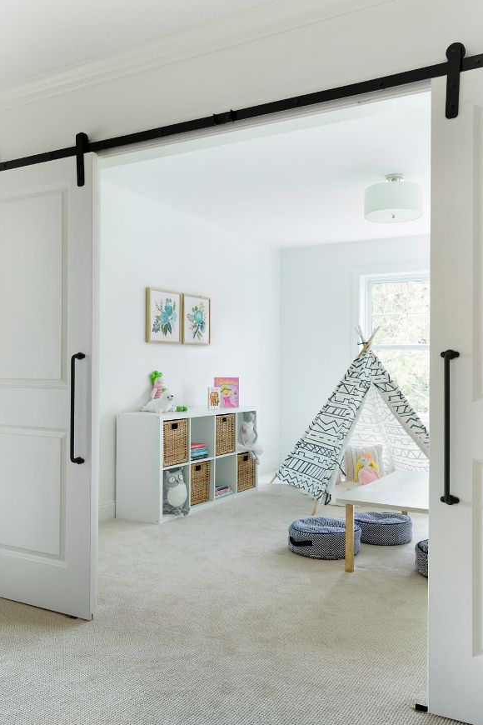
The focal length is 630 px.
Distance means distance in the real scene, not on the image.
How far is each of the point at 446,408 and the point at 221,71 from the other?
1.64 metres

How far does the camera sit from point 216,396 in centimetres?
578

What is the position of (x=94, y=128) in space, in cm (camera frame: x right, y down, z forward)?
(-68, -108, 291)

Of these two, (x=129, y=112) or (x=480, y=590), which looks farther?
(x=129, y=112)

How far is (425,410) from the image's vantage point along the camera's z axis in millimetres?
6630

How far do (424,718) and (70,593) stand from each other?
1.60m

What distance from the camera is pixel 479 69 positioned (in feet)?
6.71

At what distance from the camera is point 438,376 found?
2.09m

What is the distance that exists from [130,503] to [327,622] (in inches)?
91.9

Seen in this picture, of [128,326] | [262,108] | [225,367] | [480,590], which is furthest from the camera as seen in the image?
[225,367]

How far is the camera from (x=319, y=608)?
3.04 metres

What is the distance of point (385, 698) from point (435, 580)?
0.48 metres

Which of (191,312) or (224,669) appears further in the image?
(191,312)

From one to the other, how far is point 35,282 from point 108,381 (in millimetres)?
1918

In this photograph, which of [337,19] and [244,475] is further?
[244,475]

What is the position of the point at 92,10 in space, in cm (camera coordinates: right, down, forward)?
(-58, -137, 246)

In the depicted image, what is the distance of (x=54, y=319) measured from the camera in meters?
2.92

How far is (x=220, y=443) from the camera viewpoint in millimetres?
5509

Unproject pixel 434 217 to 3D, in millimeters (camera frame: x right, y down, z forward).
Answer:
(639, -482, 2105)

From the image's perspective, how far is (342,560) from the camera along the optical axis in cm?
386

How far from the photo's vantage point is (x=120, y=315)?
16.2ft

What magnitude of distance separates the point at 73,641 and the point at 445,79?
8.35 feet

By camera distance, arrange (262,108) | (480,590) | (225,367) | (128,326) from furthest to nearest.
(225,367)
(128,326)
(262,108)
(480,590)
